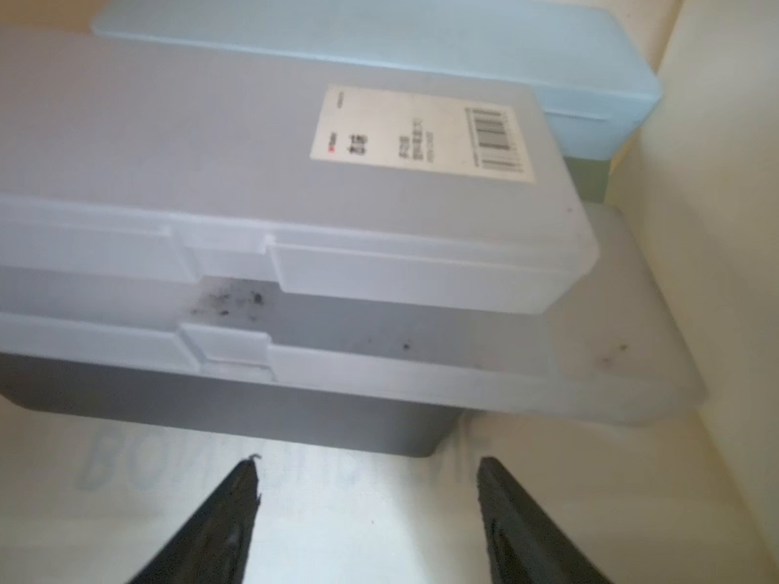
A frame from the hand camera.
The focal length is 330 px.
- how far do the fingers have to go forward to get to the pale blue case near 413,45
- 81mm in the pointing direction.
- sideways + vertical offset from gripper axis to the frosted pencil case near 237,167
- I'd say 34mm left and 77mm up.
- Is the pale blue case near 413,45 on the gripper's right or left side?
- Right, as far as I can tell.
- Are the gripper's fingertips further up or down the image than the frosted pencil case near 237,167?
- The gripper's fingertips are further down in the image.
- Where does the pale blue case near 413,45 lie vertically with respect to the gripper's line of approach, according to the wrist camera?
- The pale blue case near 413,45 is 109mm up.
